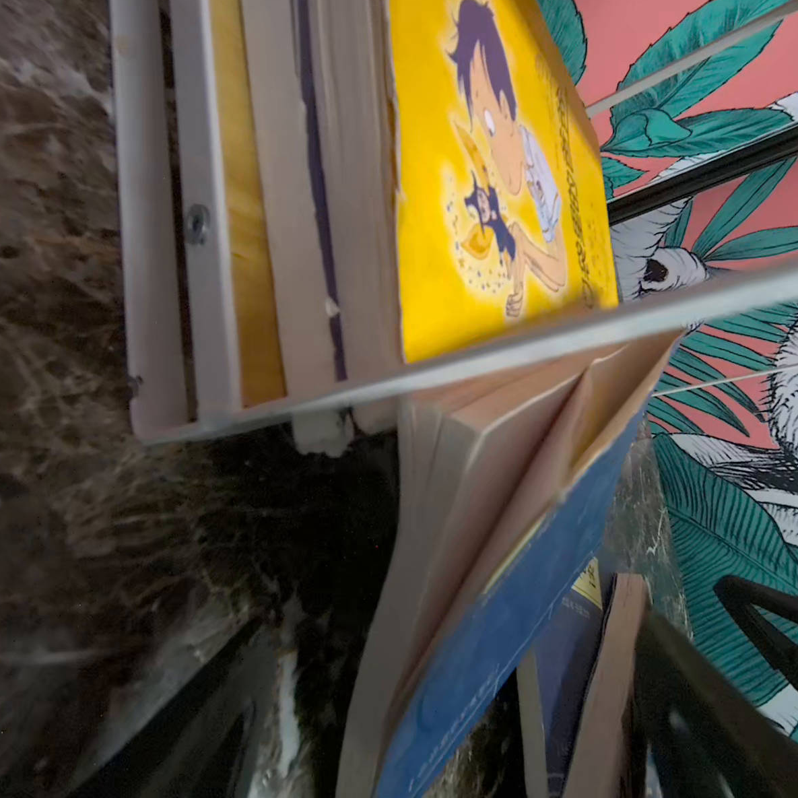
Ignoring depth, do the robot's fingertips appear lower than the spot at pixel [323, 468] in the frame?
yes
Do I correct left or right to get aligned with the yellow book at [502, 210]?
right
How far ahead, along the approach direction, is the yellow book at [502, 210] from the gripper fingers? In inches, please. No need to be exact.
3 inches
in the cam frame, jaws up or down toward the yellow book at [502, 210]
up
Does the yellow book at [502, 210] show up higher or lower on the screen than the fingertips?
higher
